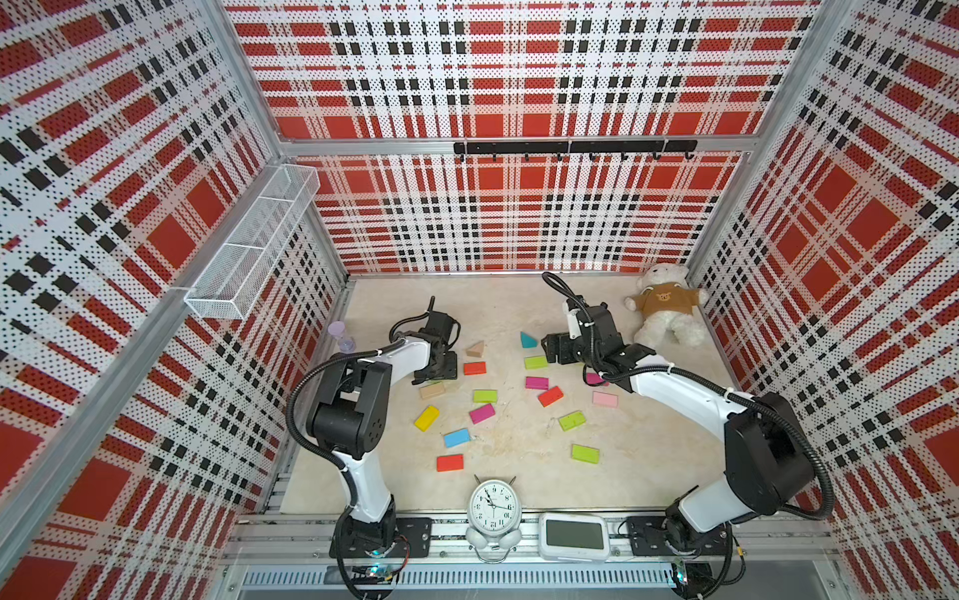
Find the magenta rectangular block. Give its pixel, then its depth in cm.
(478, 415), 91.9 cm
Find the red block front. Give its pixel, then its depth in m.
(449, 463), 0.848 m
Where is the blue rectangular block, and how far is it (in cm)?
(460, 436), 88.4 cm
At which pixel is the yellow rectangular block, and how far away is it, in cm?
(430, 414), 91.6 cm
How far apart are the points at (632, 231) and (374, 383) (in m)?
0.949
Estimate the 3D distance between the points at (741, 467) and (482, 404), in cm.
59.6
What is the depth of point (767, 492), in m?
0.436
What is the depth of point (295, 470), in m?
0.850
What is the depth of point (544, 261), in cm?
127.6
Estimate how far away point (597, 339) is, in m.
0.682
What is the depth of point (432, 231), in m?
1.162
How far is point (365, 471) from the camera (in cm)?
56.7
